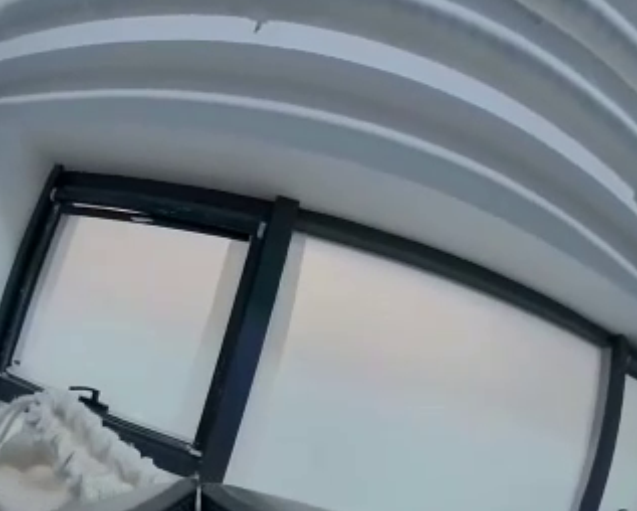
Estimate the distance between the camera and the point at 133,379.
1) 792 mm
2) 3396 mm
3) 1640 mm
1
Estimate the distance between the camera and the point at 318,308.
1) 1525 mm
2) 1022 mm
2
Estimate the distance between the camera and the point at 380,178.
1) 1541 mm
2) 867 mm
2
Estimate the distance between the camera and the point at 429,180.
1) 1598 mm
2) 868 mm
2
